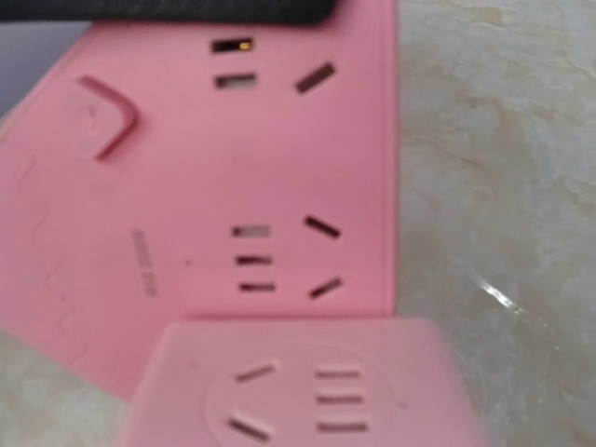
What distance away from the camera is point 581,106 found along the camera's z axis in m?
0.309

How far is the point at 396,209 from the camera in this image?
0.287 feet

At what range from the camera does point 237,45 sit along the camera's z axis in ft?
0.261

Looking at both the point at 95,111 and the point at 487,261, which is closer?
the point at 95,111

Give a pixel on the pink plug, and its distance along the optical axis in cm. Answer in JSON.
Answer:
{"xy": [298, 382], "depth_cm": 7.6}

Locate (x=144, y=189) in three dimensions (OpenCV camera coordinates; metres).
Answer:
(-0.029, -0.007, 0.090)

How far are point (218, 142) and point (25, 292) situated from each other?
60 millimetres

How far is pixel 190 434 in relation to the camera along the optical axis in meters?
0.066

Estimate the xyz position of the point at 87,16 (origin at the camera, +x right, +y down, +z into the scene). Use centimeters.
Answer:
(-3.4, -3.4, 7.1)

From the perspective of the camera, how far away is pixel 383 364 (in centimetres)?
8.0

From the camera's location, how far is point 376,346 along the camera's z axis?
8.4 cm

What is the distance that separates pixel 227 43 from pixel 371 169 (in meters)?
0.034

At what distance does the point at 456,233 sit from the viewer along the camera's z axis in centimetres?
28.0

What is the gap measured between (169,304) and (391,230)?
4.9cm

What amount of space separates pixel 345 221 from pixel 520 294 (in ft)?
0.679

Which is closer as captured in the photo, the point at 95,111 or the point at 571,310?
the point at 95,111

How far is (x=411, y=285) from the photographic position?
269 millimetres

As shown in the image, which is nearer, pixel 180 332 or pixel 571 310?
pixel 180 332
